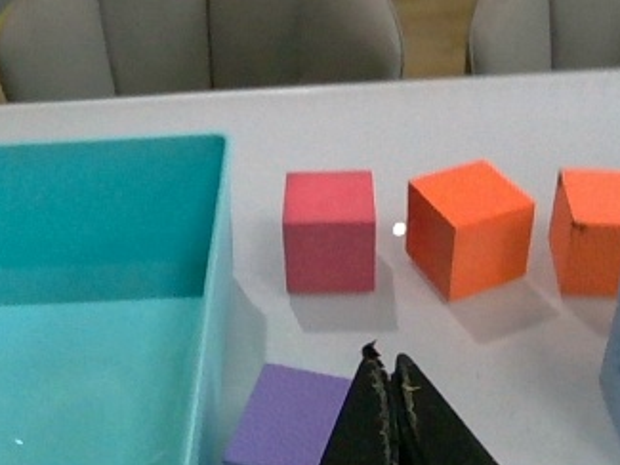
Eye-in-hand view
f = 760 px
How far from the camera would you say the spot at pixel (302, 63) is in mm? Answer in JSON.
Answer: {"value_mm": 919}
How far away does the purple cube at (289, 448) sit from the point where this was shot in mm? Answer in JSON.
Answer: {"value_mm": 334}
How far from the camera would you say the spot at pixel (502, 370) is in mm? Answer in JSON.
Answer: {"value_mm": 451}
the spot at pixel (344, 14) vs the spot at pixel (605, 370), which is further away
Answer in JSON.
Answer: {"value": "spot at pixel (344, 14)"}
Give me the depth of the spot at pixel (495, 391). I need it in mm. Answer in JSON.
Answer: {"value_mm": 440}
